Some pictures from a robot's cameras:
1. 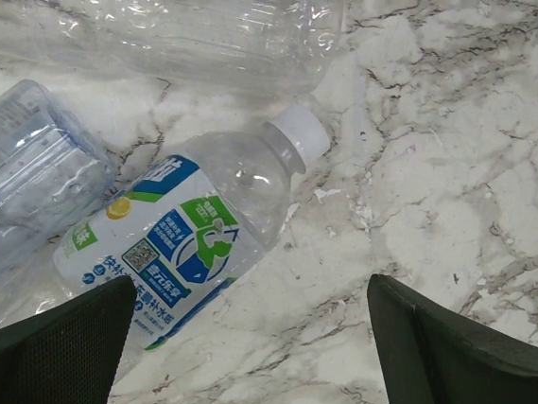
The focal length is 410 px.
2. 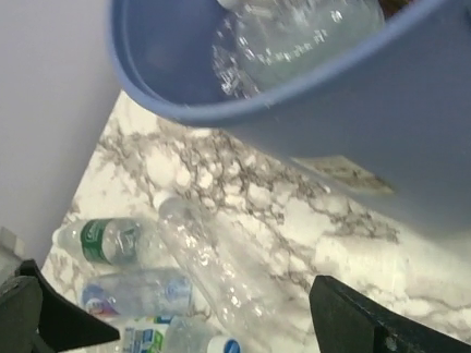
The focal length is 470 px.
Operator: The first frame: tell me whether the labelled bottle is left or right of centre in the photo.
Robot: left
